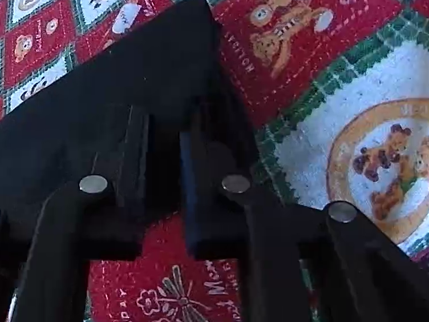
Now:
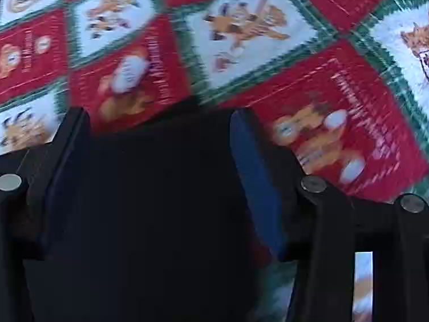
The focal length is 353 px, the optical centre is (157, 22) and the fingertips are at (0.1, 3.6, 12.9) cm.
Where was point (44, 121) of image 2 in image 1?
[54, 80]
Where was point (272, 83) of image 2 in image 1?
out of view
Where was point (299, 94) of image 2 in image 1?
out of view
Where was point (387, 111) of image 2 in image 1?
out of view
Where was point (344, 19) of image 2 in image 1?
out of view
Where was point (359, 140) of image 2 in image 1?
out of view
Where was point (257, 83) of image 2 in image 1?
out of view
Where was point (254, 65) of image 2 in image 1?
out of view
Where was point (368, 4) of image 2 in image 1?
out of view
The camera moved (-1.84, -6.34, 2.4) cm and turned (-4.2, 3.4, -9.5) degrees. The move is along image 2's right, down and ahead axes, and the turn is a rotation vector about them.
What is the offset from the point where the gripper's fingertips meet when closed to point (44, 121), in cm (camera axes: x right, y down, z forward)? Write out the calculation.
In image 1: (54, 80)
Lens distortion: large, but it mostly cancels out here
With the camera's turn undone = (54, 80) rotated by (4.2, -3.4, 9.5) degrees = (26, 35)
Parallax in y = 35 - 121 = -86 px
Pixels from centre = 35 - 22 = 13 px
Depth = (focal length * move down - pixels from centre * move ahead) / parallax = (353 * (-6.34) - 13 * 2.4) / (-86) = (-2238.02 - 31.2) / (-86) = -2269.22 / (-86) = 26.4 cm
Right of the camera ~ -9.0 cm
Down from the camera ~ 7.9 cm
Offset = (right, down, depth) - fingertips = (-9.0, 7.9, 26.4) - (0.1, 3.6, 12.9) = (-9.1, 4.3, 13.5) cm
Would the fingertips close on that exact spot? no
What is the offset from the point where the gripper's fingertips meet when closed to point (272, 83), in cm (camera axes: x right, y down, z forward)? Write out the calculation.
In image 1: out of view, so can't triangulate
Depth by eye ~ 18.9 cm
Right of the camera ~ 6.5 cm
Down from the camera ~ 3.4 cm
Offset = (right, down, depth) - fingertips = (6.5, 3.4, 18.9) - (0.1, 3.6, 12.9) = (6.4, -0.2, 6.0) cm
Would the fingertips close on that exact spot? no
